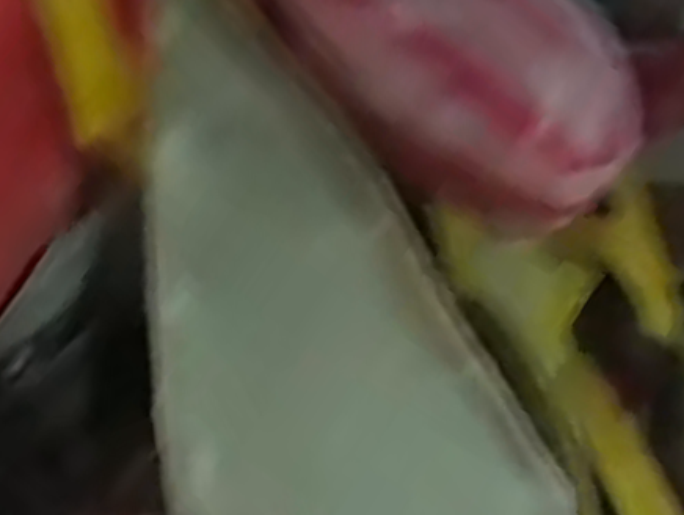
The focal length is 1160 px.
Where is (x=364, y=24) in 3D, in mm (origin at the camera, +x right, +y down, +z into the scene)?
(20, -211, 1080)

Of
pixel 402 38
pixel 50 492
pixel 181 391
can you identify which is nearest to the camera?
pixel 181 391

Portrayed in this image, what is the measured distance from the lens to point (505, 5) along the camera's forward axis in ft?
3.522

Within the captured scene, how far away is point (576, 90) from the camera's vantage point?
3.749 feet

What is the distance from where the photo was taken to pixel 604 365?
165.4cm

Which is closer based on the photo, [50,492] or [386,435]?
[386,435]

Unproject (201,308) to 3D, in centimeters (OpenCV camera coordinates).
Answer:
(-9.8, 3.6, 80.2)

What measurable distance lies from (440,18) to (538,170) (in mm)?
171

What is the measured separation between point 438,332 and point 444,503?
0.407 ft

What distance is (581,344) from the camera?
163.1 cm

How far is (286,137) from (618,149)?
0.490 meters

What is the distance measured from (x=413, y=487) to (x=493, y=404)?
0.305 feet

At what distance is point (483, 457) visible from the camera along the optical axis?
2.809ft

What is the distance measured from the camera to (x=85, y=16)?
1.001m

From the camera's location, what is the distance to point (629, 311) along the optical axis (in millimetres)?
1591

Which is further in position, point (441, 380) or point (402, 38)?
point (402, 38)

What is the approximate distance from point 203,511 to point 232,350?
0.367ft

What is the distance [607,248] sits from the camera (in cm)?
156.2

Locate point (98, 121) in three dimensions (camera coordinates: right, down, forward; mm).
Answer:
(-215, -119, 1022)

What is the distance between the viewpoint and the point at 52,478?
927 millimetres

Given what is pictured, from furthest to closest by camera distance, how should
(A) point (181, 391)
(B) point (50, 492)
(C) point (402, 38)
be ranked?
(C) point (402, 38) > (B) point (50, 492) > (A) point (181, 391)

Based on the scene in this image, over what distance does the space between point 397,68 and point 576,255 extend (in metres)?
0.540

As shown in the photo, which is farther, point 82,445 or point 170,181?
point 82,445
